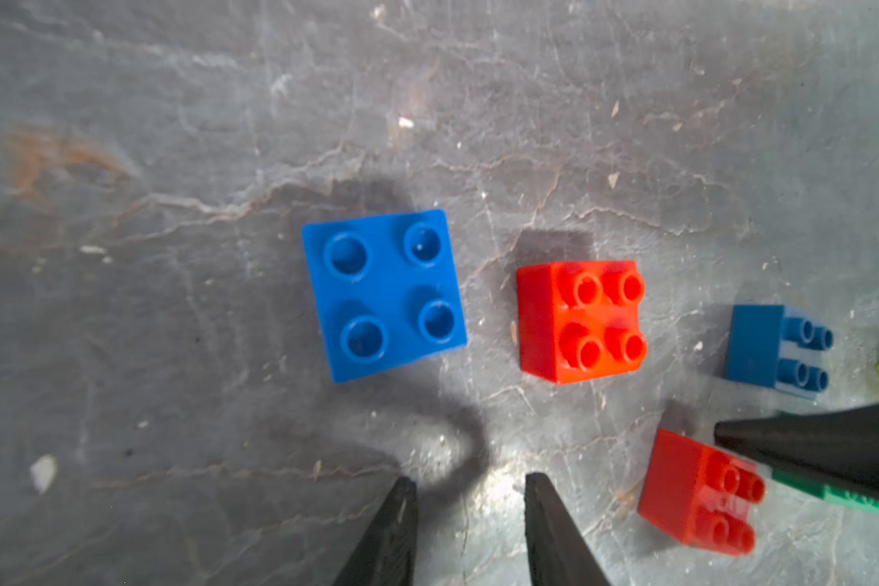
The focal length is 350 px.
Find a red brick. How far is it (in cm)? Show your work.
Location: (583, 321)
Endpoints: (518, 325), (639, 320)
Size in pixels = √((639 − 518)² + (325 − 320)²) = 121 px
Physical size ≈ 3.6 cm
Distance from the camera = focal length × physical size / size in pixels = 350 × 3.6 / 121 = 10.4 cm
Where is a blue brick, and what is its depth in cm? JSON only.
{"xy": [384, 295], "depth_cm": 7.5}
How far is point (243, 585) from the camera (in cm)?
8.2
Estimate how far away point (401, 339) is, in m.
0.08
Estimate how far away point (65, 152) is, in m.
0.07
